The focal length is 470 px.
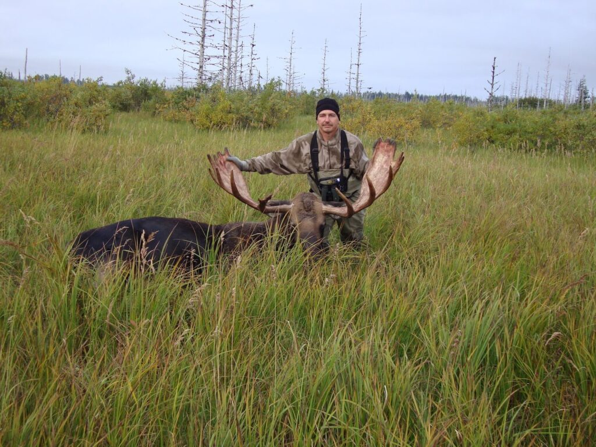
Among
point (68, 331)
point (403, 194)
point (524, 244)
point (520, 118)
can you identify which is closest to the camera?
point (68, 331)

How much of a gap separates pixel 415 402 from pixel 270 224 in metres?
2.96

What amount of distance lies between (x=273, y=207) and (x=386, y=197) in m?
2.10

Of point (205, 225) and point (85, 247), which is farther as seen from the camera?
point (205, 225)

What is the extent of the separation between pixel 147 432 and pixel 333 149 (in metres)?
3.97

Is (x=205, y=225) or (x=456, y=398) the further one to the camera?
(x=205, y=225)

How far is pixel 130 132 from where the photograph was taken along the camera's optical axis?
973 cm

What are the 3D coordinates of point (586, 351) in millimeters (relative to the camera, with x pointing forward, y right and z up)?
(2424, 1500, -665)

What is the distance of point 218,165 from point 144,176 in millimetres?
1684

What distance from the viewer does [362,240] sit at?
5016mm

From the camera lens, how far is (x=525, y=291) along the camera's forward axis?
3408mm

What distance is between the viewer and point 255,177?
666 cm

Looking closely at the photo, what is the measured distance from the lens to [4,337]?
7.80ft

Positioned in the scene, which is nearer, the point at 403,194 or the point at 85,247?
the point at 85,247

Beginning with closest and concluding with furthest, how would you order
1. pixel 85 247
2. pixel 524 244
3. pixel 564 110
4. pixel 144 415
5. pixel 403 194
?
pixel 144 415 → pixel 85 247 → pixel 524 244 → pixel 403 194 → pixel 564 110

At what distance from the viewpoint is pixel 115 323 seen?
2.87 m

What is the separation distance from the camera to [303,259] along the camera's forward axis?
12.7 ft

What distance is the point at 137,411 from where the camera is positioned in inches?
76.9

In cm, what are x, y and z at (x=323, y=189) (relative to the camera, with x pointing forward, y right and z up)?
(530, 29, 39)

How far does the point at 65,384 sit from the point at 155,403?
1.38ft

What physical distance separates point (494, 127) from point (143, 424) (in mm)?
13043

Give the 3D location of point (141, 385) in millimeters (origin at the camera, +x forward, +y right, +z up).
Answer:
(2168, -727, -751)

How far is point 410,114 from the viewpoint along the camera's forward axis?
17891 mm
